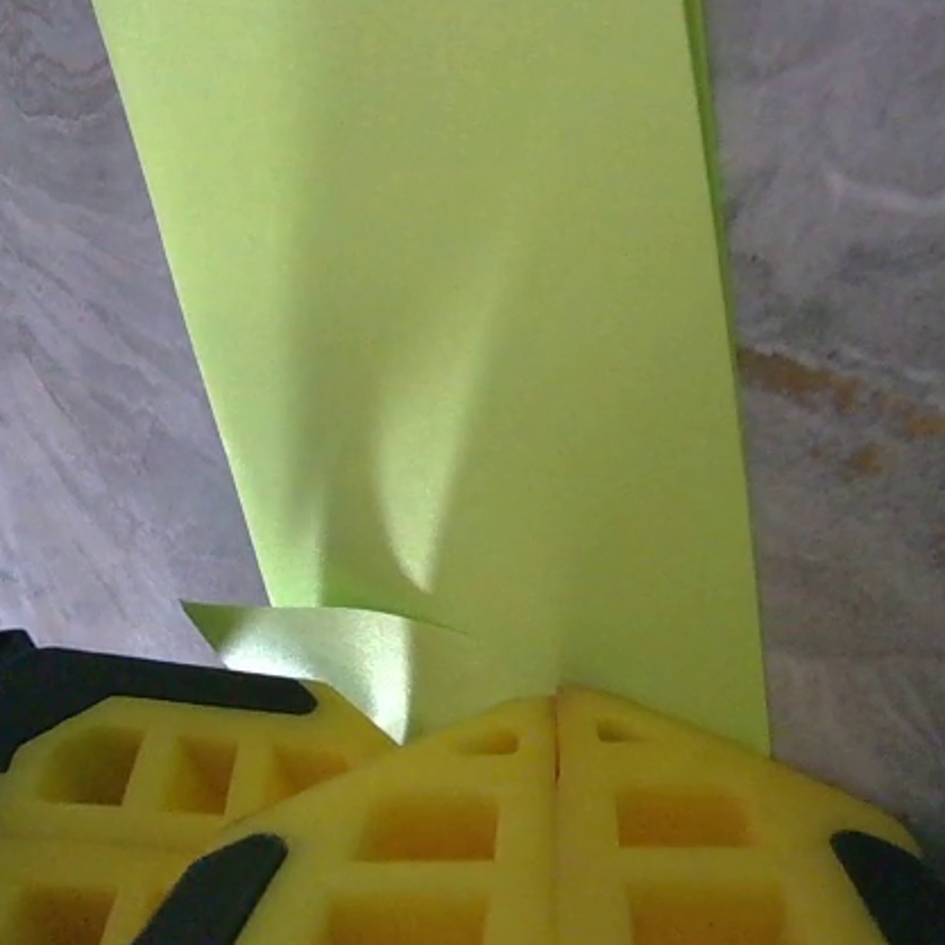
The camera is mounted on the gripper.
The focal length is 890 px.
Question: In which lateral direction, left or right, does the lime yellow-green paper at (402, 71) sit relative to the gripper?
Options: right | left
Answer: left

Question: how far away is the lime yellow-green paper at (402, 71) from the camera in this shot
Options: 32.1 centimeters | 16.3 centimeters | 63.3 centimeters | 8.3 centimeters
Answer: 8.3 centimeters

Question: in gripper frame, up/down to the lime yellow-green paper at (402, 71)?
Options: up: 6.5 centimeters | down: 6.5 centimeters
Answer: up: 6.5 centimeters

